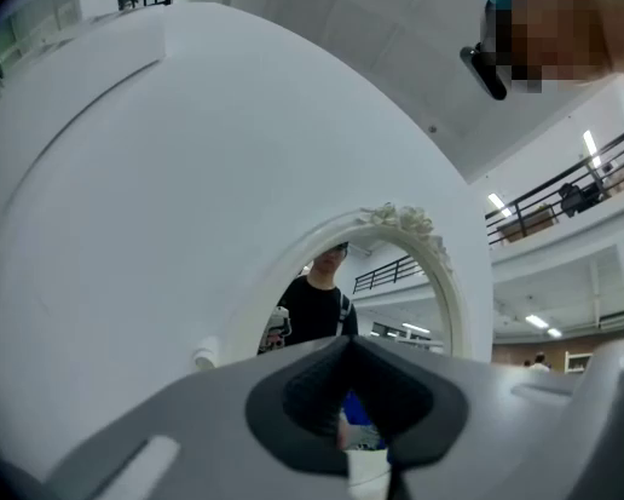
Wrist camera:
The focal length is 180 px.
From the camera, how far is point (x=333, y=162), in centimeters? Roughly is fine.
roughly 44 cm
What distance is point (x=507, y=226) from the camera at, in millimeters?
roughly 1961 mm
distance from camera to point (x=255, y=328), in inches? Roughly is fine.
roughly 11 in
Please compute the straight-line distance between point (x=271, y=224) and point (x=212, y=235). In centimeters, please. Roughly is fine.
roughly 11 cm
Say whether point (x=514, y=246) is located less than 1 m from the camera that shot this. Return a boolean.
false
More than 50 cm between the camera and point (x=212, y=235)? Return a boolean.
false
